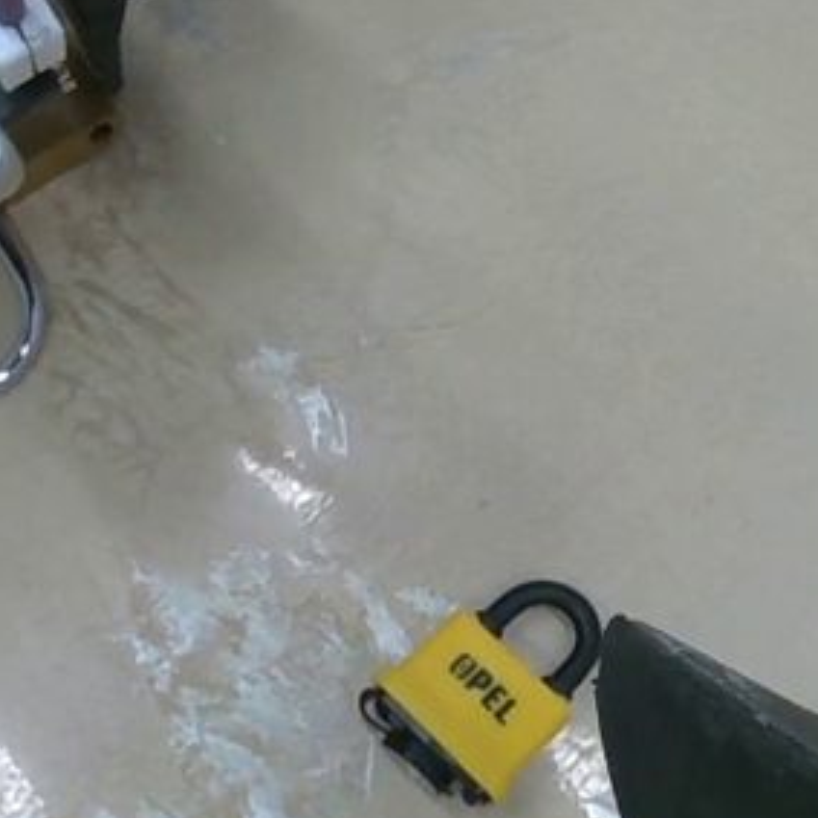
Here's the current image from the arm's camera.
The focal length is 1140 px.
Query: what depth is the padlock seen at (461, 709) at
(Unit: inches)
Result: roughly 12.3 inches
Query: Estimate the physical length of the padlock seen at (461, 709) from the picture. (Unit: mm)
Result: roughly 70 millimetres
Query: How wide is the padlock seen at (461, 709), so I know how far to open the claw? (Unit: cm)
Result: roughly 4.2 centimetres
